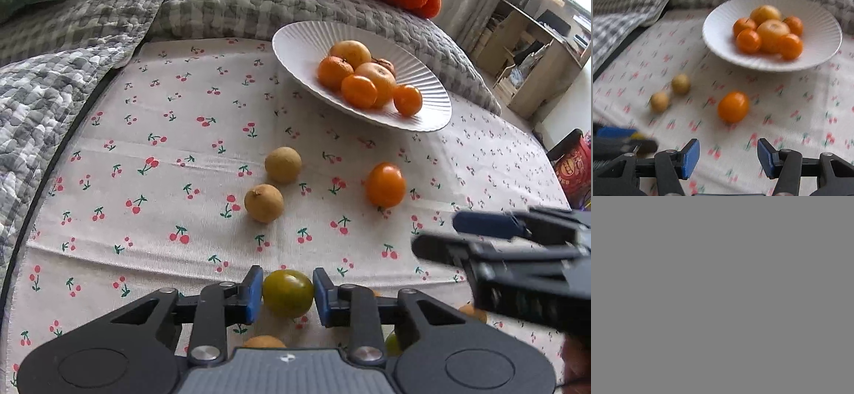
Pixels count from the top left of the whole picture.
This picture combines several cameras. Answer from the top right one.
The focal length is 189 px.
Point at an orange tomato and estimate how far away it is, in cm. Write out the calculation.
Location: (733, 106)
Endpoints: (721, 120), (746, 95)
Span in the image = sqrt((746 - 721)^2 + (120 - 95)^2) = 35 px
True span: about 3.9 cm
Depth = focal length * true span / span in the image = 189 * 3.9 / 35 = 21.1 cm
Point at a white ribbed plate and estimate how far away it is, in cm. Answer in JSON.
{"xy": [719, 27], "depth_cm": 28.7}
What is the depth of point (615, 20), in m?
0.34
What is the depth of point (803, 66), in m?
0.20
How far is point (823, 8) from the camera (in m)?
0.29
